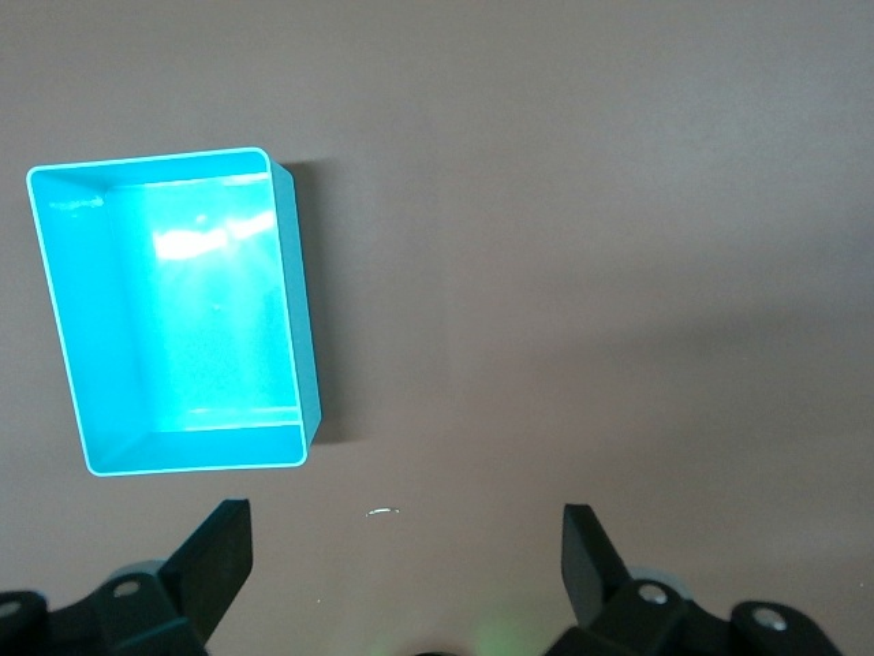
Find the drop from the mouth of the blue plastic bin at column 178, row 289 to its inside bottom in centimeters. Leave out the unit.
9.3
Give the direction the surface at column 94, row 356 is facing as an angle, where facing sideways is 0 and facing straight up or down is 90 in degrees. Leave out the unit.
5
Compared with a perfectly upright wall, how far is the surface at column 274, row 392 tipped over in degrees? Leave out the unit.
90
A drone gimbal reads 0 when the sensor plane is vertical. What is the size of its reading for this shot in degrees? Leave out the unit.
80
